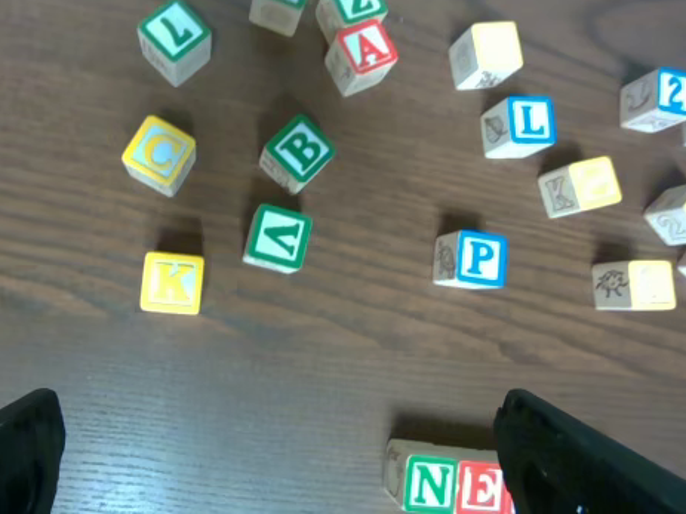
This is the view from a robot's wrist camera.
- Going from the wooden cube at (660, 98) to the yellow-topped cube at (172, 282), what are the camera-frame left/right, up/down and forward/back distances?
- Left: 30.3 centimeters; down: 11.5 centimeters; back: 5.9 centimeters.
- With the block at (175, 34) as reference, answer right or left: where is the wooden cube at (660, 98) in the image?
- Right.
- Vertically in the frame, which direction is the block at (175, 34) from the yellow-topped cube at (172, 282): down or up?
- Up.
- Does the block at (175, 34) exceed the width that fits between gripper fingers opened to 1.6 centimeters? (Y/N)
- Y.
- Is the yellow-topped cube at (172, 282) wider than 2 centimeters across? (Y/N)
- Y.
